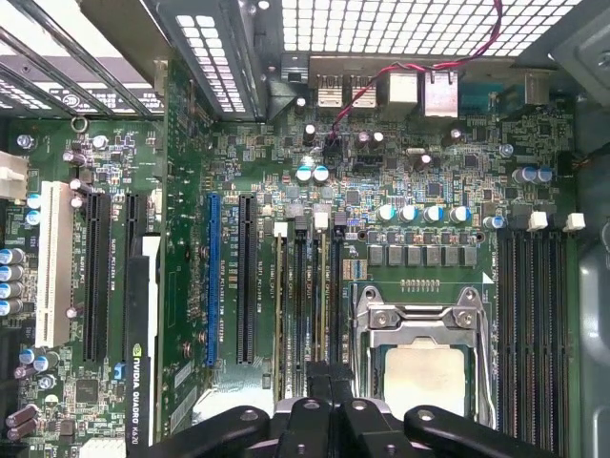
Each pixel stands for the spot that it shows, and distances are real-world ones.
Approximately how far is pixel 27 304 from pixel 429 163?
233 millimetres

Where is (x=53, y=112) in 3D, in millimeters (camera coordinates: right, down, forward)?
(-135, -66, 201)

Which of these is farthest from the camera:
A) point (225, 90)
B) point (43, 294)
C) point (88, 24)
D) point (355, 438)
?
point (43, 294)

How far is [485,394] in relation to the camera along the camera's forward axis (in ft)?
0.67

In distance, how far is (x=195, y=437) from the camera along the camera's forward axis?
9.5 cm

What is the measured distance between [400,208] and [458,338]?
77 millimetres

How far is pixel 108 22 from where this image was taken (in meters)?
0.12

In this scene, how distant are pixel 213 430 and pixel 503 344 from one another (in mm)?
171

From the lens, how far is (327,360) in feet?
0.67

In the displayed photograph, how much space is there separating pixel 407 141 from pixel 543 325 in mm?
128

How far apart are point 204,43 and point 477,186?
0.16m

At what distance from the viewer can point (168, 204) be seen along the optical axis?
140mm

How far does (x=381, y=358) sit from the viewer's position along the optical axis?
203mm

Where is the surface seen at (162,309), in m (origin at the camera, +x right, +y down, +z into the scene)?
(-0.052, 0.027, 0.138)

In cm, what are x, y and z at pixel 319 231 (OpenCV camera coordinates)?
(0.9, -0.2, 19.9)

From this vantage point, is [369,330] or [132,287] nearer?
[132,287]

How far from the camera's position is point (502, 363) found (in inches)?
8.15

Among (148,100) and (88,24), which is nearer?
(88,24)

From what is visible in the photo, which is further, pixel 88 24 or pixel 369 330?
pixel 369 330

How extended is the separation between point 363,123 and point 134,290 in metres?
0.15

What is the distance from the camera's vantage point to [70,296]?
0.663 feet

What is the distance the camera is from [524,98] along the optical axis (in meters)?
0.19

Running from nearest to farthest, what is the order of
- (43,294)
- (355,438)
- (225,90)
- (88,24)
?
(355,438) < (88,24) < (225,90) < (43,294)
